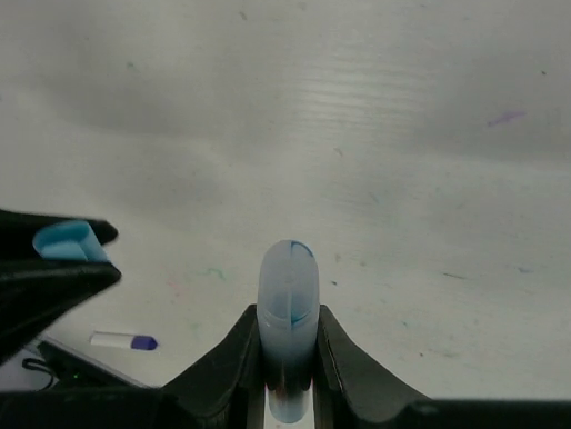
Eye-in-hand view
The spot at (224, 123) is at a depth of 238 mm.
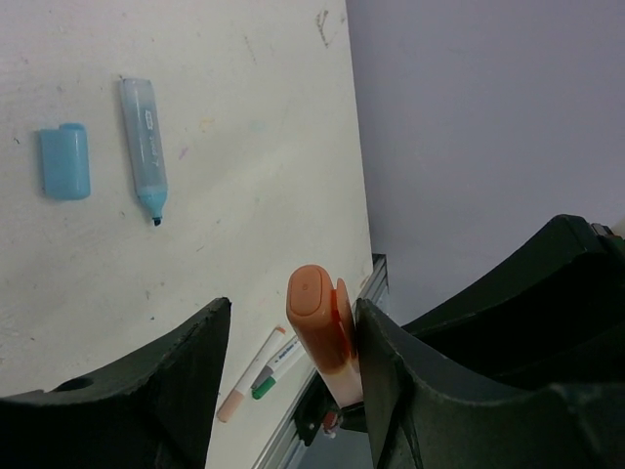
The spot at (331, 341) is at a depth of 124 mm.
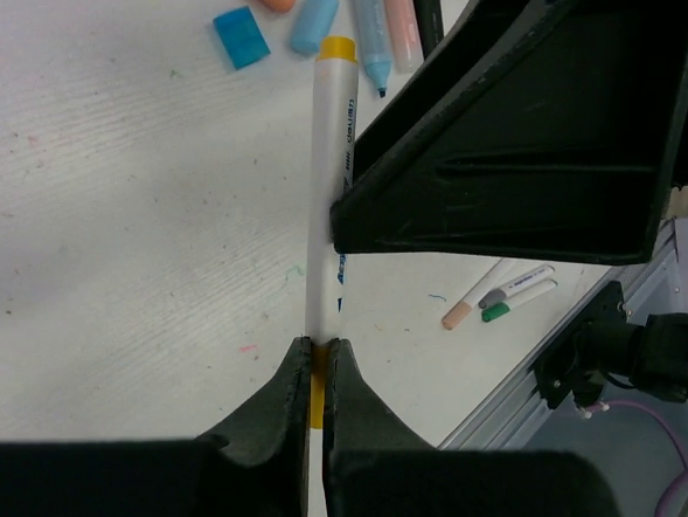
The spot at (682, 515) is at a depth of 785 mm.
